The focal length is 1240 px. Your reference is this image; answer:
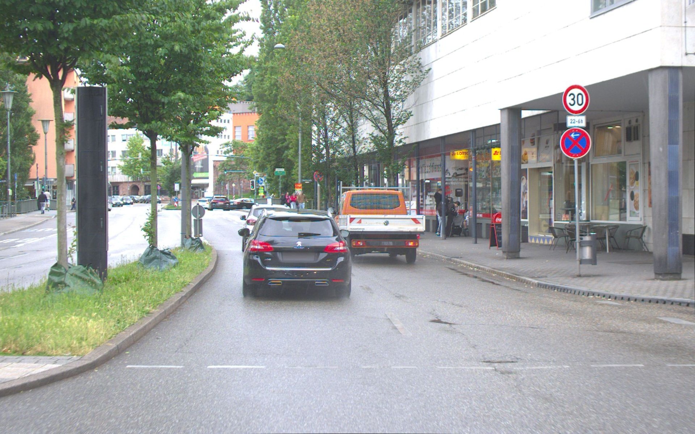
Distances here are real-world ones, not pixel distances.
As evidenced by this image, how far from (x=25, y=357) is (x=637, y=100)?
19328mm

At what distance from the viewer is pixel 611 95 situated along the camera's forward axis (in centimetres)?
2702

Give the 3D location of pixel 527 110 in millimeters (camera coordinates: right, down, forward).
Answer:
(4664, -2583, 31631)

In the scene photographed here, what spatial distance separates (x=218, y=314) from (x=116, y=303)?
189 cm

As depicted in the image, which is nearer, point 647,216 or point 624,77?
point 624,77

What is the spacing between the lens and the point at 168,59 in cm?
2361

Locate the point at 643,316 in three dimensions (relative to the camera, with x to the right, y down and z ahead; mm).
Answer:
(4279, 1477, 17794)

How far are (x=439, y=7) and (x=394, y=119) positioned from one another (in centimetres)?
975

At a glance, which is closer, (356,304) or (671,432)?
(671,432)

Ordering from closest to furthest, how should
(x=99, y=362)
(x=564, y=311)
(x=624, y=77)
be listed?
1. (x=99, y=362)
2. (x=564, y=311)
3. (x=624, y=77)

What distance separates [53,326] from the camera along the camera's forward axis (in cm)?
1284

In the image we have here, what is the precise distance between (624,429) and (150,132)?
16812mm

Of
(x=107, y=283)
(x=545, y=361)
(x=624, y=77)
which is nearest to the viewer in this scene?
(x=545, y=361)

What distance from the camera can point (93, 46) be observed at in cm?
1682

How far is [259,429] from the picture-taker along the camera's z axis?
8.46 metres

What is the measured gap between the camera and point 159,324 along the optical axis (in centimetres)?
1496

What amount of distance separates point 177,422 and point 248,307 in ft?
34.0

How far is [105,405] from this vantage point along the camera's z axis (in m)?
9.51

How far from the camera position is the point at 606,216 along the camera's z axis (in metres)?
37.0

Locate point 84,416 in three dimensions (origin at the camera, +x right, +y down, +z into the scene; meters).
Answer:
(-1.90, 1.48, 9.02)

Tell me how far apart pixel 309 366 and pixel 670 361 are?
3667 millimetres

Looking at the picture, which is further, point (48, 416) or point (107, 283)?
point (107, 283)

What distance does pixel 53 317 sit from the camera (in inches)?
512
